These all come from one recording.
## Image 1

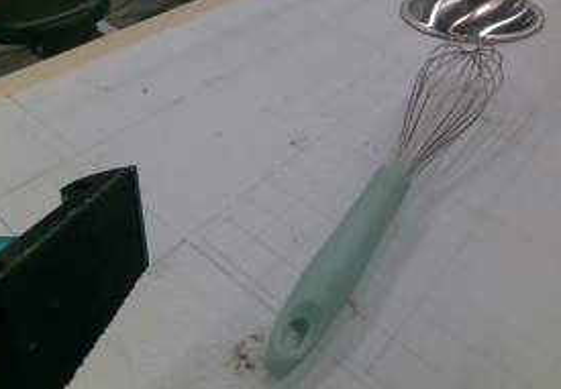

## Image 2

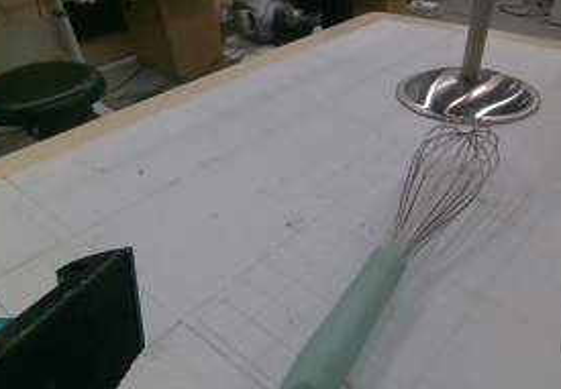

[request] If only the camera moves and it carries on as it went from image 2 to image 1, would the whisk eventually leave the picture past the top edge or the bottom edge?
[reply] the top edge
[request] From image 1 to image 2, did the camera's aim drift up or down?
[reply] up
